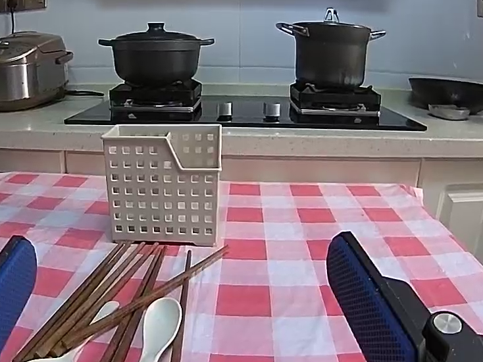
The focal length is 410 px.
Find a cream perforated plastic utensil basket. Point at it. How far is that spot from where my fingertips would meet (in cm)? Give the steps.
Where the fingertips would meet: at (185, 244), depth: about 12.9 cm
Cream perforated plastic utensil basket: at (163, 174), depth: about 50.4 cm
Ahead = object depth - fingertip depth = 50.4 - 12.9 = 37.5 cm
Right of the fingertips: about -2.4 cm
Down from the fingertips: about 1.5 cm
Total distance = sqrt(ahead^2 + right^2 + down^2) = sqrt(37.5^2 + (-2.4)^2 + 1.5^2) = 37.6 cm
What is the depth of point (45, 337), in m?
0.326
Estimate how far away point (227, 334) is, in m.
0.347
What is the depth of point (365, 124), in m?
0.821
